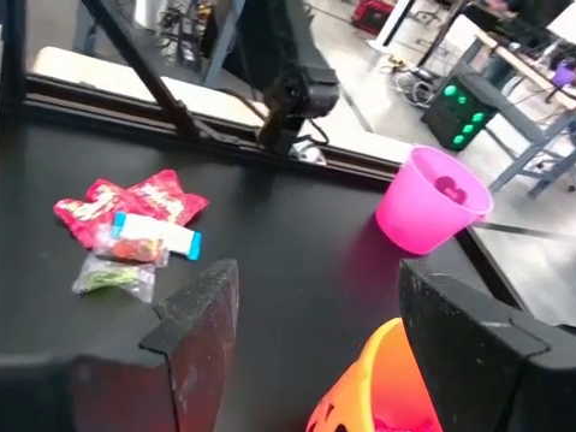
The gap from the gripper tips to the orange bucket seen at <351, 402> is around 18.4 centimeters.
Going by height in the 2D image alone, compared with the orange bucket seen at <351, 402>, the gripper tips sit higher.
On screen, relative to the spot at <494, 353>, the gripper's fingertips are higher.
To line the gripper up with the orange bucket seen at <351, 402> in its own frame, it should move 3.5 centimeters right and 14.9 centimeters down.
